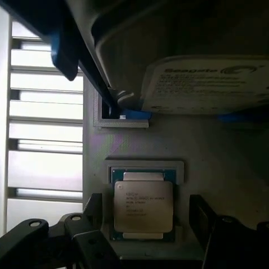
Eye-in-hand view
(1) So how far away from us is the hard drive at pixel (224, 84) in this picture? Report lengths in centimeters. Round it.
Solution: 7 centimeters.
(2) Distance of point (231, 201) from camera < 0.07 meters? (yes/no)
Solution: No.
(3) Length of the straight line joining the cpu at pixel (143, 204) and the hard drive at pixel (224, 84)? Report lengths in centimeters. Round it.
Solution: 11 centimeters.
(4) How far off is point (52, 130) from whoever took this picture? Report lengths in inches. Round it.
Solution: 7 inches.
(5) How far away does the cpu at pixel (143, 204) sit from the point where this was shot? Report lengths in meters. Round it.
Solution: 0.16 meters.
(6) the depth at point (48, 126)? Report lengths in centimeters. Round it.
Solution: 17 centimeters.
